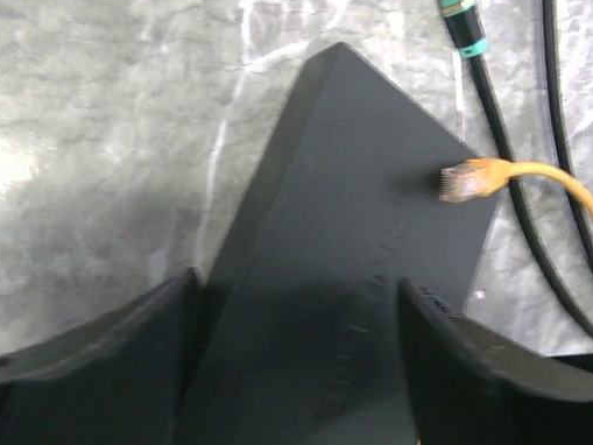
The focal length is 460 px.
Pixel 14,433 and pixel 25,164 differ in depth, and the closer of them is pixel 14,433.
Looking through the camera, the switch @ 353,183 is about 6.1 in away.
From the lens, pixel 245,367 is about 5.4 in away.
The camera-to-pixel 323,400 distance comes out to 5.9 in.
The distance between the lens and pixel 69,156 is 5.4 in.
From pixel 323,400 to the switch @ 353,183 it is 2.9 in.
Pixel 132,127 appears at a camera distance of 5.7 in.
